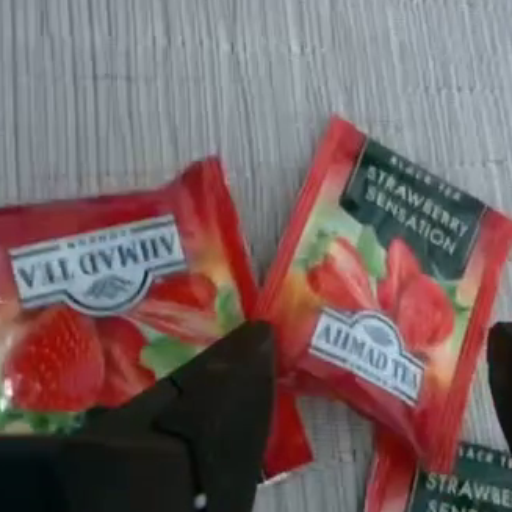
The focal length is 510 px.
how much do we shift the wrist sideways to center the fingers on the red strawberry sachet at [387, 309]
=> right 0.3 cm
